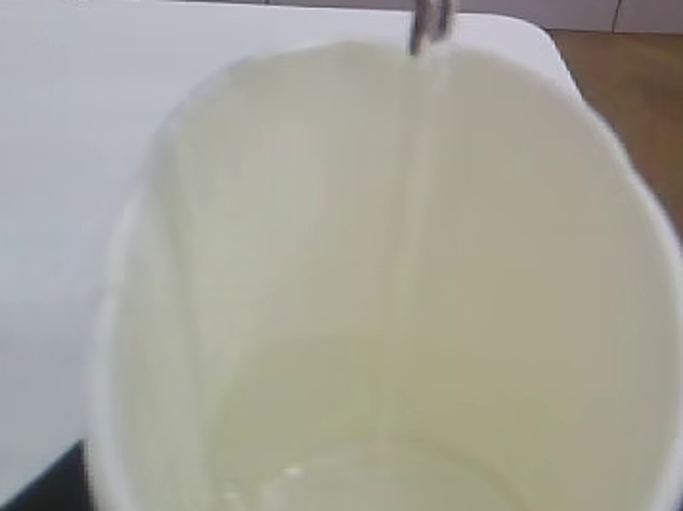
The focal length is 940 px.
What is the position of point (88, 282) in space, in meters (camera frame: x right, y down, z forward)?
(-0.084, 0.009, 0.318)

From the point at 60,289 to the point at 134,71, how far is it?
0.508 ft

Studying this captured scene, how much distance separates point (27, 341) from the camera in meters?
0.294

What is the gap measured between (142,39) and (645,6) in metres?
2.065

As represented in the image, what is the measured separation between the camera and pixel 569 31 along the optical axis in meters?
2.287

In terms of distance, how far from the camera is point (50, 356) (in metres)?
0.290

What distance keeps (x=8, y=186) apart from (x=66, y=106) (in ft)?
0.206

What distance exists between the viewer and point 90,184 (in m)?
0.362

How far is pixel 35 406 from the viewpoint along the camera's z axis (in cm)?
27.4

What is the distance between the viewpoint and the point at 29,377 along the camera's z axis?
0.926ft

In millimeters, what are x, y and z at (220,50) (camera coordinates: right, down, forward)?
(-59, -101, 459)

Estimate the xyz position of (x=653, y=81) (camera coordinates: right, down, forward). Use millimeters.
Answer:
(710, -396, 2106)

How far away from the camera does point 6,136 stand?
38.5cm

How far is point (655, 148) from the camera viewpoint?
6.132ft

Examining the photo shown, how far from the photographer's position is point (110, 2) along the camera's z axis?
493mm
